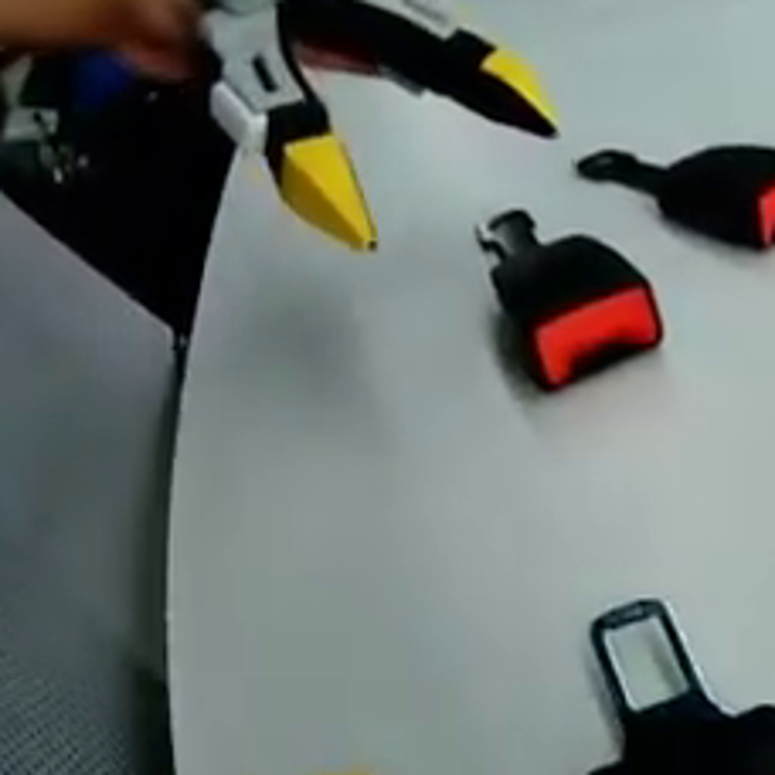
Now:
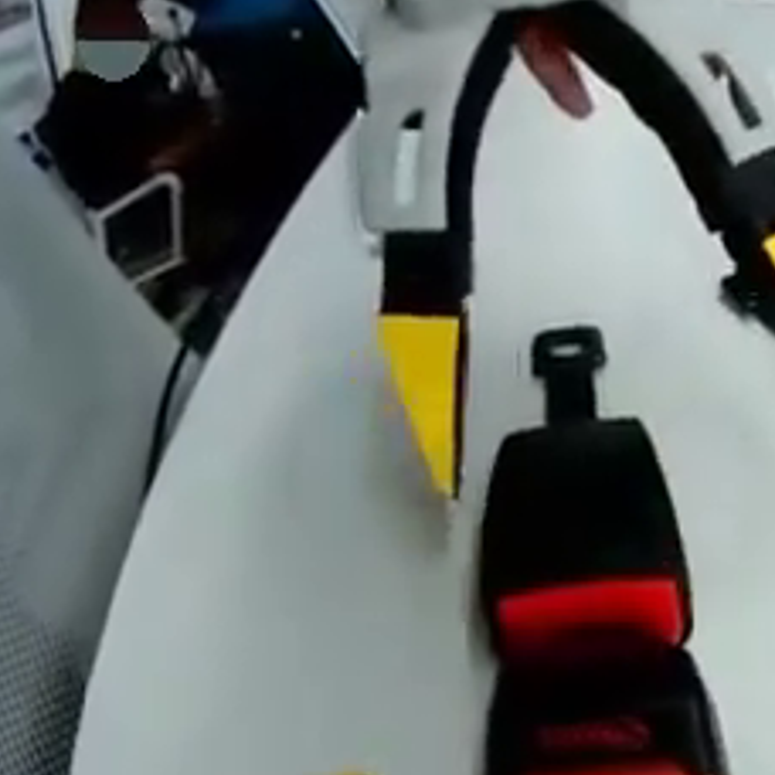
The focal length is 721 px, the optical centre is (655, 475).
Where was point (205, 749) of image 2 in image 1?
[274, 541]
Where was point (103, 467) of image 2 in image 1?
[128, 423]
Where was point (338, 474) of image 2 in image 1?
[325, 355]
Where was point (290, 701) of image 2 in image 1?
[332, 486]
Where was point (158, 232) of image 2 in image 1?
hidden
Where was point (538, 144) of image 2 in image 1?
[405, 119]
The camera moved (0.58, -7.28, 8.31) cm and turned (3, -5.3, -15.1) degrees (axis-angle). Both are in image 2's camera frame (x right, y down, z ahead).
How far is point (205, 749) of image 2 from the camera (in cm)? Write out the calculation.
Same point in image 1: (274, 541)
Lens distortion: too large to triangulate
Depth by eye ≈ 15.9 cm
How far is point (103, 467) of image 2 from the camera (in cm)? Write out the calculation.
Same point in image 1: (128, 423)
Lens distortion: too large to triangulate
Depth by eye ≈ 23.9 cm
